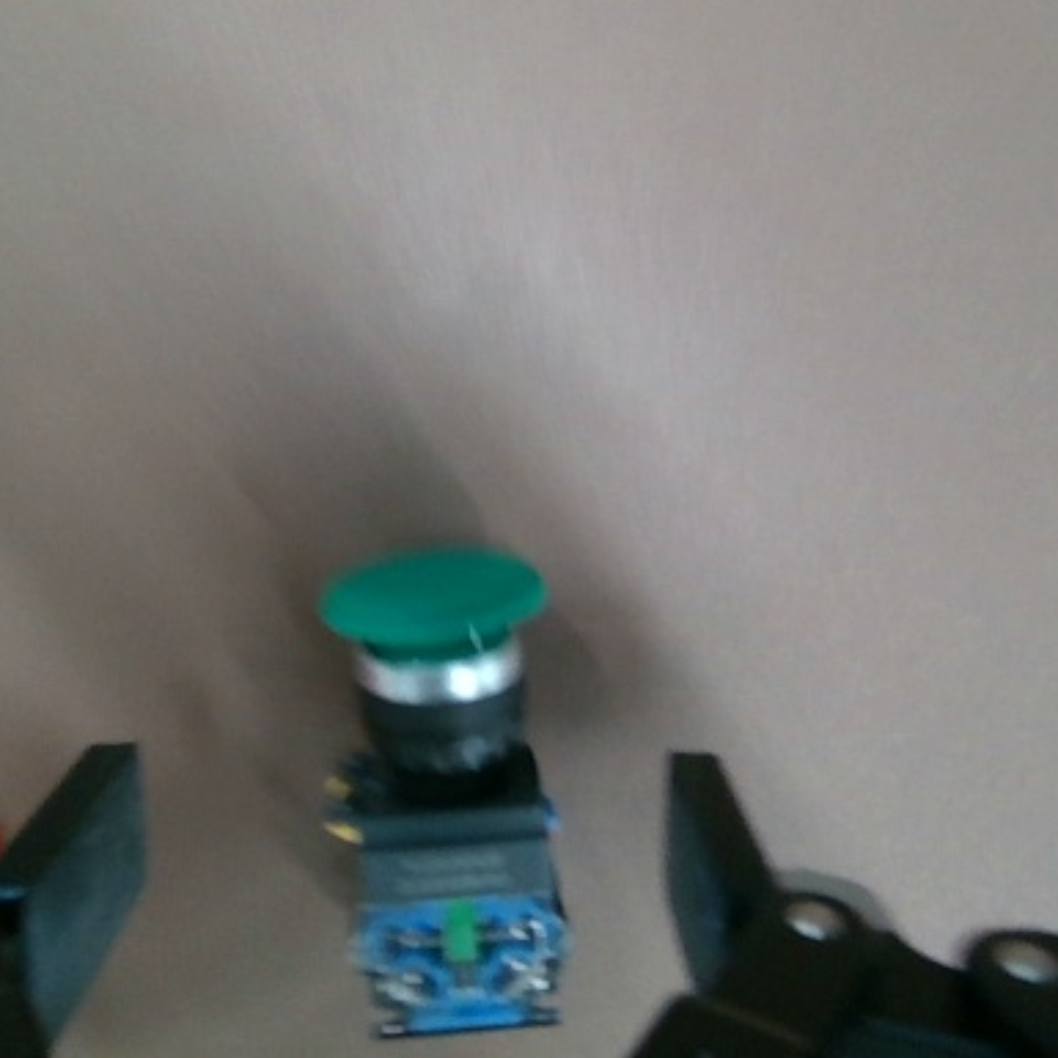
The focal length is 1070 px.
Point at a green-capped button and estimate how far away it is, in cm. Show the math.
Position in the image: (441, 605)
Edge pixels: (327, 623), (544, 587)
Span in the image = √((544 - 327)² + (623 - 587)²) = 220 px
Real span ≈ 3.9 cm
Depth = focal length × real span / span in the image = 1070 × 3.9 / 220 = 19.0 cm
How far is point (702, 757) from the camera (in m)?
0.147
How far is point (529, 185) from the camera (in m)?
0.205
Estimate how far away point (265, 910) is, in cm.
20.7
